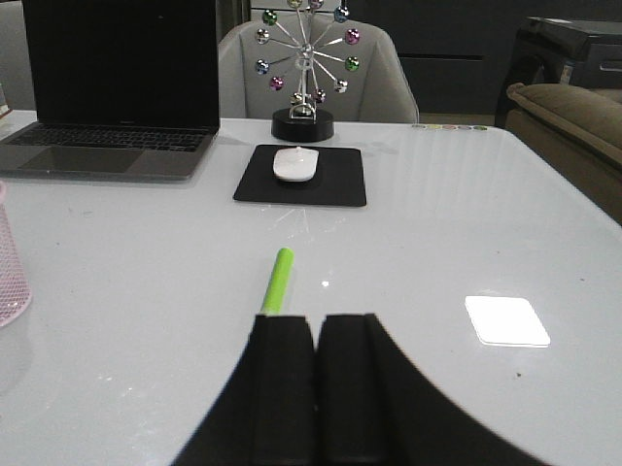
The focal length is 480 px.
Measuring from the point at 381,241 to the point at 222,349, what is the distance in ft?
0.719

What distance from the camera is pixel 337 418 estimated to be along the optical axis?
0.084 meters

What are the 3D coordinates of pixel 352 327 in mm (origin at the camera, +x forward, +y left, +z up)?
(110, -10, -24)

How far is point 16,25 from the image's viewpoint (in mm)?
1104

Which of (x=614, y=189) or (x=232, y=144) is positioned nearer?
(x=232, y=144)

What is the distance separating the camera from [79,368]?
0.339m

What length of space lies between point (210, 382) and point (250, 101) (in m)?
0.810

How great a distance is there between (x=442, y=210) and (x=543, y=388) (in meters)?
0.275

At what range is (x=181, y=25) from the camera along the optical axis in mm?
747

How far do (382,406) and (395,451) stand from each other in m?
0.010

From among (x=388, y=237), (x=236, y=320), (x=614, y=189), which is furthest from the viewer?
(x=614, y=189)

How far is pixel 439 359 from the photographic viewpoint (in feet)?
1.169

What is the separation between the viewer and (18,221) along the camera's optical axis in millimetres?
519

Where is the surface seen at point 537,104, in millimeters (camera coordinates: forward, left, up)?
(1490, -710, 363)

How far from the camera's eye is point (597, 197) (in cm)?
114.8

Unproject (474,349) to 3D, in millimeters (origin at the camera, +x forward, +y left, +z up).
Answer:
(367, -127, -98)

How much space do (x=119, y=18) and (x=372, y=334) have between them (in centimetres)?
78.6

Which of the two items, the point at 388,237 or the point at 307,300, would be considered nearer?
the point at 307,300

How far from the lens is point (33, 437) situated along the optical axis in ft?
0.950

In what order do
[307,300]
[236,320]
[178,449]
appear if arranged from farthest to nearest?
1. [307,300]
2. [236,320]
3. [178,449]

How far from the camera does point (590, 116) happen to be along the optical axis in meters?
1.268

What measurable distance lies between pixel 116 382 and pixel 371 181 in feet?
1.378

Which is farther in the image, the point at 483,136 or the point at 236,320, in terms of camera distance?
the point at 483,136
